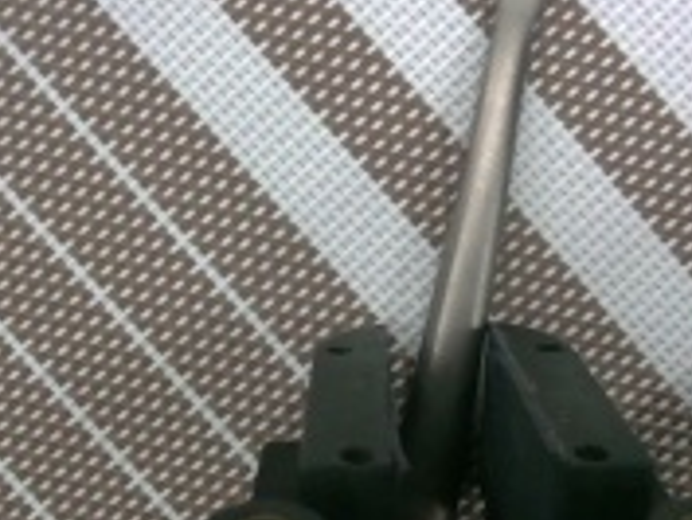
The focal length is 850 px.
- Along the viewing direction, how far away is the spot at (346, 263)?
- roughly 4.3 in
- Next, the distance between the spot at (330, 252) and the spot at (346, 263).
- roughly 0.1 in
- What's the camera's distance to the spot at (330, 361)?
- roughly 3.4 in
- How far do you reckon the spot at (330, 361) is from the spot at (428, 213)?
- roughly 1.2 in
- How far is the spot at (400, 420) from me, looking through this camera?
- roughly 3.7 in
